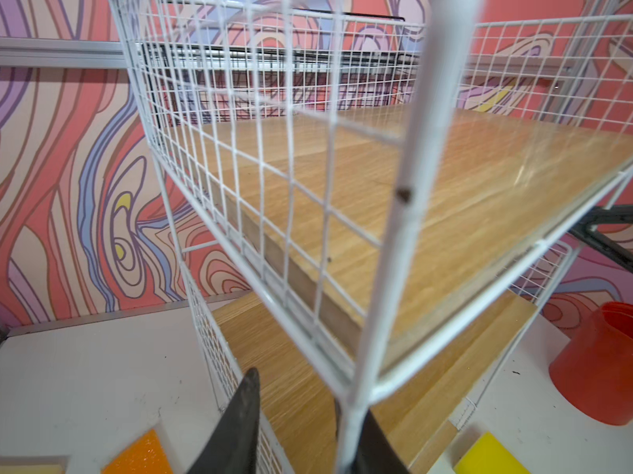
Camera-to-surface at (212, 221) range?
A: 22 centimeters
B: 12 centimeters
B
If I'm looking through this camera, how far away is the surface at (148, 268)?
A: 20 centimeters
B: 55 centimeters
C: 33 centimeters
B
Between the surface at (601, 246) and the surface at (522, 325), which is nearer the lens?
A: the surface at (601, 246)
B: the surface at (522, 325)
A
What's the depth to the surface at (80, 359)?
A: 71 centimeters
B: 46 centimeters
B
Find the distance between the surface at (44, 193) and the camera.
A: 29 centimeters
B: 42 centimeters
B
